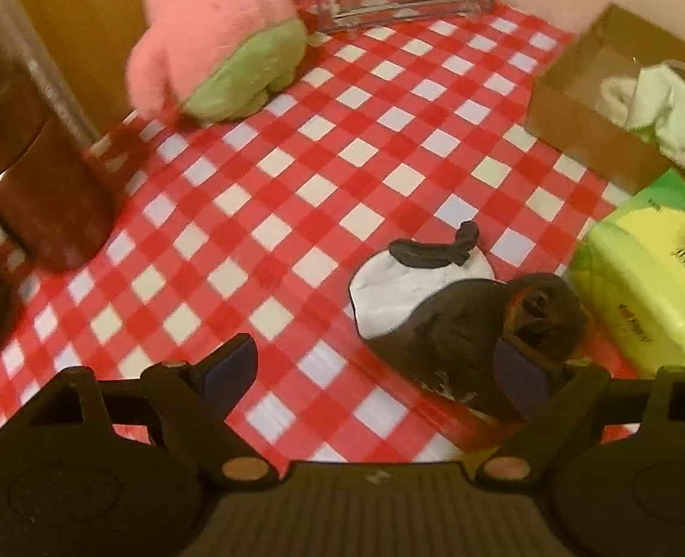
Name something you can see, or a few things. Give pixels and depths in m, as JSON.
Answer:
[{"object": "checked tablecloth", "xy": [281, 189], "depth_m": 0.390}, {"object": "black-and-white soft cloth", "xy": [449, 303], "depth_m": 0.249}]

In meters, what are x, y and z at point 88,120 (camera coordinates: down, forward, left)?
(-0.177, 0.445, 0.307)

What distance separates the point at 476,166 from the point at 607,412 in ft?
1.052

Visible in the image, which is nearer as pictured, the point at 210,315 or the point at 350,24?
the point at 210,315

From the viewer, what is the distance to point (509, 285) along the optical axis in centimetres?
24.6

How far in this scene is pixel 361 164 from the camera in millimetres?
388

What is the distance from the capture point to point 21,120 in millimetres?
273

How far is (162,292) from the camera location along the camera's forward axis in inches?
14.28

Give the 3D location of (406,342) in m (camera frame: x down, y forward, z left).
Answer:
(0.040, 0.270, -0.039)

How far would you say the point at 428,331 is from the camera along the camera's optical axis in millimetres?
265

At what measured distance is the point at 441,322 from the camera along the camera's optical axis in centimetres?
26.0

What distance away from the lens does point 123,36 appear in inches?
15.98

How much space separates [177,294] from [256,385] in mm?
107

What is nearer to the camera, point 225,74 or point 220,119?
point 225,74

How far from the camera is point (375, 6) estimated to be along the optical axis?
0.459 metres

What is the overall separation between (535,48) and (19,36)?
57.6 centimetres

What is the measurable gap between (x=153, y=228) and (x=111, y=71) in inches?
8.25

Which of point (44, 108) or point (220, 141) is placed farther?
point (220, 141)
